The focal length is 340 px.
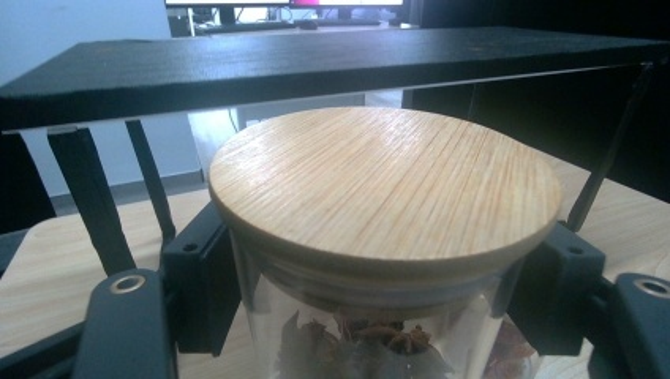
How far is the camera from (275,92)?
0.161 meters

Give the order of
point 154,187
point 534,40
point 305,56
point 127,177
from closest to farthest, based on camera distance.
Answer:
point 305,56 < point 534,40 < point 154,187 < point 127,177

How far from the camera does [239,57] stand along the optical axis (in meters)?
0.199

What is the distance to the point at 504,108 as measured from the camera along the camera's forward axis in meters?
1.026

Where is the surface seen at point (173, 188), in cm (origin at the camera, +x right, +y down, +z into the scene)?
(-80.4, -1.0, 170.9)

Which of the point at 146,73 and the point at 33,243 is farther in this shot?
the point at 33,243

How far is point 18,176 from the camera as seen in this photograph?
104.1 centimetres

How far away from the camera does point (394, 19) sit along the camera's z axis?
1801mm

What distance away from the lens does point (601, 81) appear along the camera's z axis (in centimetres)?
80.3

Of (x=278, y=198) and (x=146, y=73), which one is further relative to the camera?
(x=146, y=73)

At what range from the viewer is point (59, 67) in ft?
0.568

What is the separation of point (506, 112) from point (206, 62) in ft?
3.372

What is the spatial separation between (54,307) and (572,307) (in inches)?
13.69

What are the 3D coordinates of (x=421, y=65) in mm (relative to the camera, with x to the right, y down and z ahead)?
(47, -67, 185)

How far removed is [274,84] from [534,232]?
0.132 m

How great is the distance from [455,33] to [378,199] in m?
0.321

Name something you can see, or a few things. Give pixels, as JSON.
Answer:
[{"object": "glass jar", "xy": [384, 237]}]

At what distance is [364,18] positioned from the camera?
188.3cm
